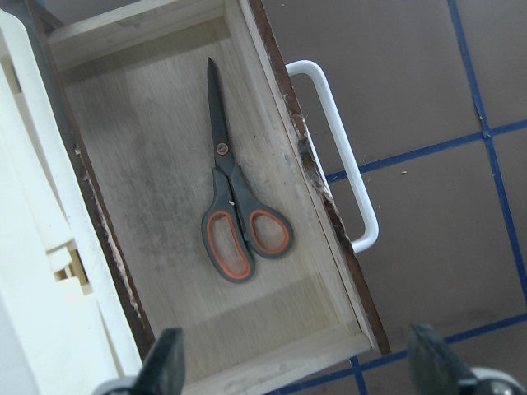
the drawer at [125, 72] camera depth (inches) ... 13
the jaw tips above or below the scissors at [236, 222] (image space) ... below
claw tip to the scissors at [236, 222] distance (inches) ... 7
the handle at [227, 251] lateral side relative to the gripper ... left
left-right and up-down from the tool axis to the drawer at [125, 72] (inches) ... 5 to the left, 6 up
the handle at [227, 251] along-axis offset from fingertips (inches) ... 7
